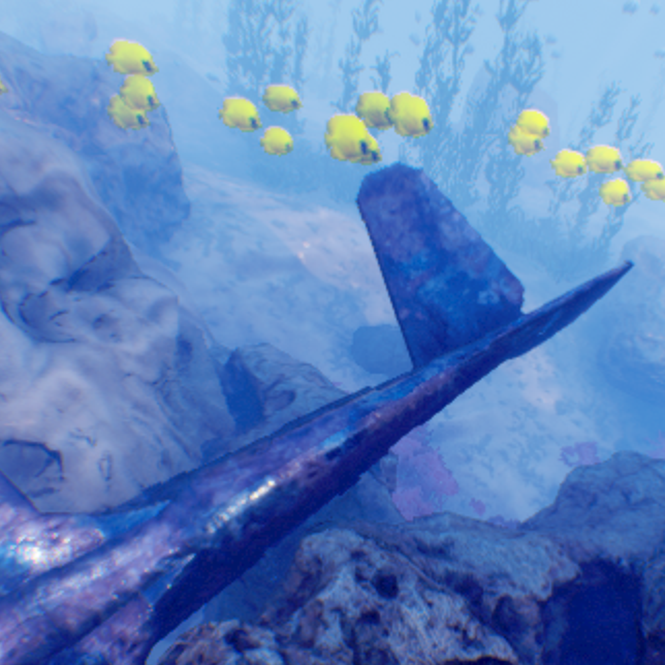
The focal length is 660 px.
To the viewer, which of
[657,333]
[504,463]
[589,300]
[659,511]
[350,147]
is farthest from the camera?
[657,333]

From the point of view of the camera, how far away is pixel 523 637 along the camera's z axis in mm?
4889

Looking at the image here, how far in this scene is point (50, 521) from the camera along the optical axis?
5.45 meters

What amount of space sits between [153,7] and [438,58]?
165ft

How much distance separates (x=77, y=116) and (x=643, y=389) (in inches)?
587

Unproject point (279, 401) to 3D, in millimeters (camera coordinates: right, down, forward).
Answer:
(-602, 893, 8351)

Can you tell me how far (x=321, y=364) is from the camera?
14366 millimetres

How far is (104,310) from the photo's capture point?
317 inches

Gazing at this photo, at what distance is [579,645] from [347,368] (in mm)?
9500

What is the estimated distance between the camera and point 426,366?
633 centimetres

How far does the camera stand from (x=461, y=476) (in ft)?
43.9

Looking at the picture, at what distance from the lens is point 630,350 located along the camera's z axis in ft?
55.4

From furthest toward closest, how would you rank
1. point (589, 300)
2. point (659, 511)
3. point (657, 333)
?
point (657, 333) → point (589, 300) → point (659, 511)

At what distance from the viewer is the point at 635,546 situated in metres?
5.67

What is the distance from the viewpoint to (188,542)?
5.42 meters

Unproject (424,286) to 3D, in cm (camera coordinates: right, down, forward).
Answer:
(107, -50, 743)

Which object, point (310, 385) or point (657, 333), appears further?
point (657, 333)

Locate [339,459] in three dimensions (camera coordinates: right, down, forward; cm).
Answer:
(9, 116, 591)

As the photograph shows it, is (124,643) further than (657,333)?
No

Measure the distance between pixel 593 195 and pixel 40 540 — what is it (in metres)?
21.8

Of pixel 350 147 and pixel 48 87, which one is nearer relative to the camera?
pixel 350 147

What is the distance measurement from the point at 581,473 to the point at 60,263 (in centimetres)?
672

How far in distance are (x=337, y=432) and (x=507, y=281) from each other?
2.89 m
